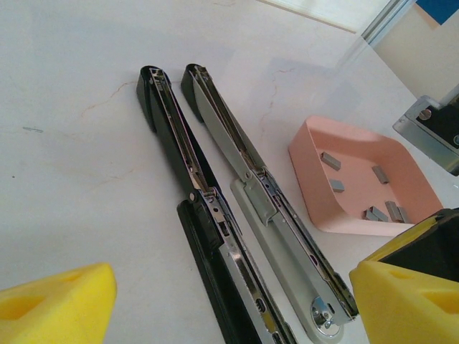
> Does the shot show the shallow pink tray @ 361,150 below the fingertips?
no
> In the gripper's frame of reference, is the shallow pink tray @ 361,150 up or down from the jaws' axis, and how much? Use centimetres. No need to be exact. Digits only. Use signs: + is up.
-7
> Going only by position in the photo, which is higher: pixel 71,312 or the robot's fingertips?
the robot's fingertips
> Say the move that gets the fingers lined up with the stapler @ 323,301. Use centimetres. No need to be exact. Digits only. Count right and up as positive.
+7, -10
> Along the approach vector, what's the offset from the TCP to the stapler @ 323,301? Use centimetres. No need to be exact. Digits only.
8
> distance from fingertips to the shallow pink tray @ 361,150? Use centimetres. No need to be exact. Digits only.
34
